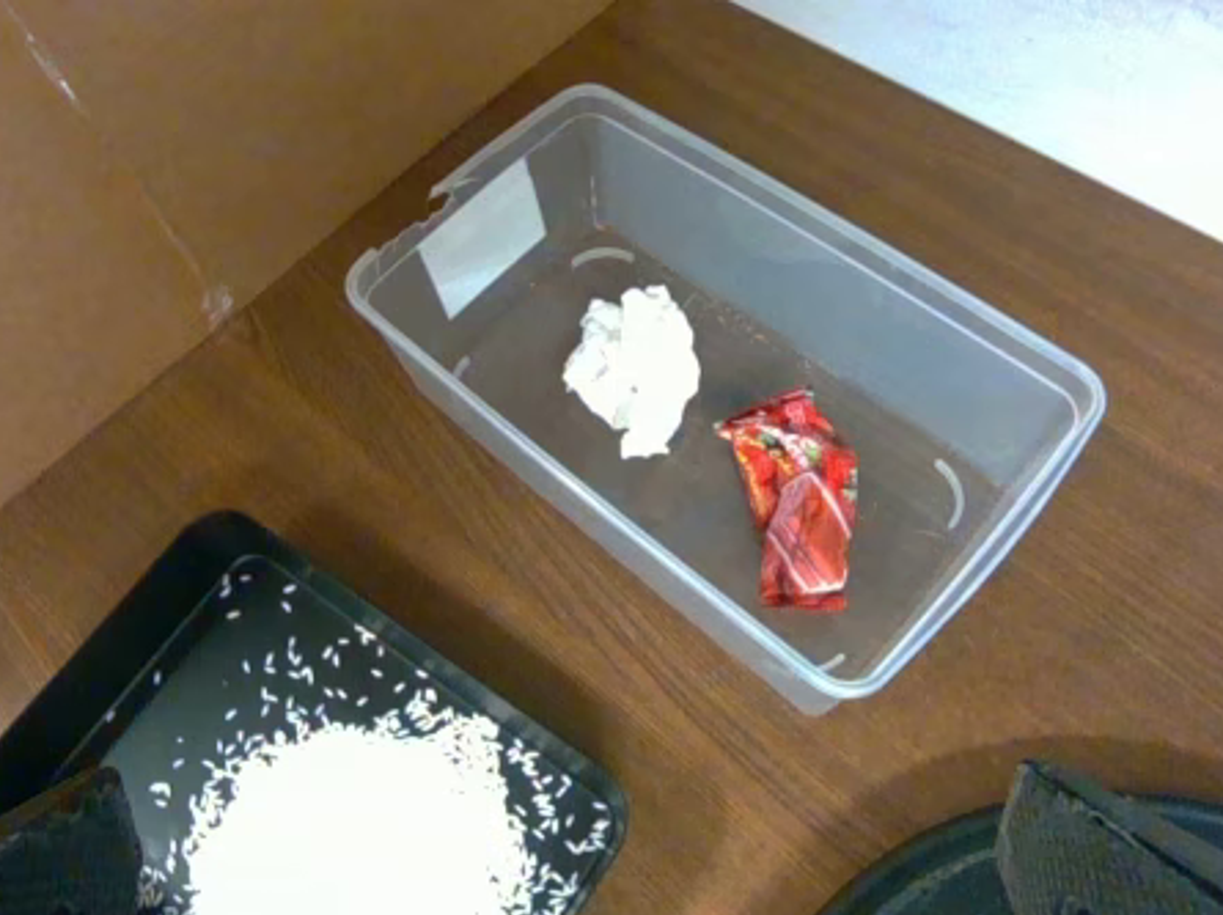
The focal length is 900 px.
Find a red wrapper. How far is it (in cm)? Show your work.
Position in the image: (790, 454)
Edges: (775, 399), (831, 608)
Apparent span = sqrt((831 - 775)^2 + (608 - 399)^2) = 216 px
Actual span ≈ 11.1 cm
Distance from the camera = focal length * actual span / apparent span = 900 * 11.1 / 216 = 46.2 cm
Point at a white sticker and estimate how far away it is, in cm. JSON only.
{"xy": [493, 232], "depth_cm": 50.7}
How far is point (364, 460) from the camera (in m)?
0.51
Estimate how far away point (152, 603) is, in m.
0.45
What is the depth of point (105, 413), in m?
0.54
